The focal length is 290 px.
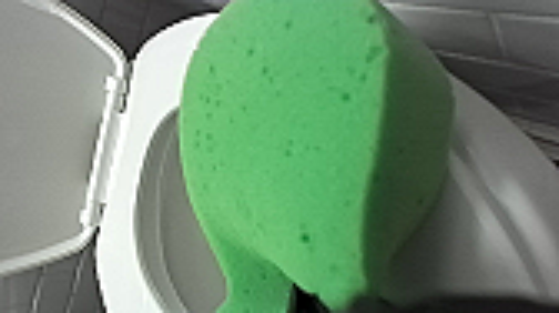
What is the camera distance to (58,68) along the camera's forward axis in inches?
12.87

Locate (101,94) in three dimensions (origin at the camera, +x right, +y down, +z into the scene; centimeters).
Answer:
(-20.6, -7.8, 35.1)

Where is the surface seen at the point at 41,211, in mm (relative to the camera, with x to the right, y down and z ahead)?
(-289, 66, 363)

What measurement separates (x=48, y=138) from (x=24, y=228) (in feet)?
0.385

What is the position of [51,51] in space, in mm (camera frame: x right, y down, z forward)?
(-243, -119, 318)

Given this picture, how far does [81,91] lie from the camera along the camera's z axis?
0.343 meters

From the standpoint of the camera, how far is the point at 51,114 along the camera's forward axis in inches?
13.38

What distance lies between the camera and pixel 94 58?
33.4 cm

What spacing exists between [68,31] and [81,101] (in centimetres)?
7.7

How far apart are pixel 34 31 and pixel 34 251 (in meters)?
0.265

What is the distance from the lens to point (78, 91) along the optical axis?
342 mm

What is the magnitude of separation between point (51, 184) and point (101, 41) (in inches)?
7.38

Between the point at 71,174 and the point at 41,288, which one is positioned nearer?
the point at 71,174

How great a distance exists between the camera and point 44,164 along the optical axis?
352 millimetres

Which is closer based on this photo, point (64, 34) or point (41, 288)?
point (64, 34)

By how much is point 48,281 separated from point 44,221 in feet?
1.648

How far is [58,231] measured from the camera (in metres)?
0.376

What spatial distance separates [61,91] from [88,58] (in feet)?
0.165

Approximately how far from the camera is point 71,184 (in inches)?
14.51

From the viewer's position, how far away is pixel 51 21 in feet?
1.003
